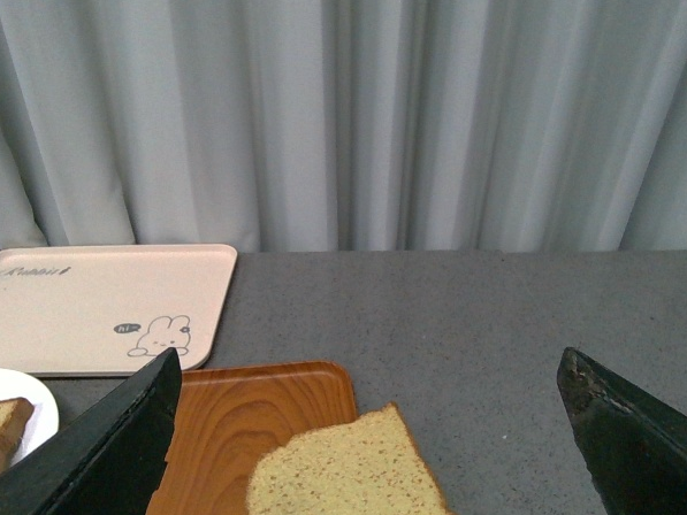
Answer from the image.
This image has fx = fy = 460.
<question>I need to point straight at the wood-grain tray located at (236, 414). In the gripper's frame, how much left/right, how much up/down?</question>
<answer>Left 0.092 meters, down 0.285 meters.</answer>
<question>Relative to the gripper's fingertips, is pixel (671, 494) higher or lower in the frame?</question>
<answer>Lower.</answer>
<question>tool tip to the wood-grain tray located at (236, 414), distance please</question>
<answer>About 0.378 meters.</answer>
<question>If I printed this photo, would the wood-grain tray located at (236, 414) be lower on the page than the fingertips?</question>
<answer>Yes.</answer>
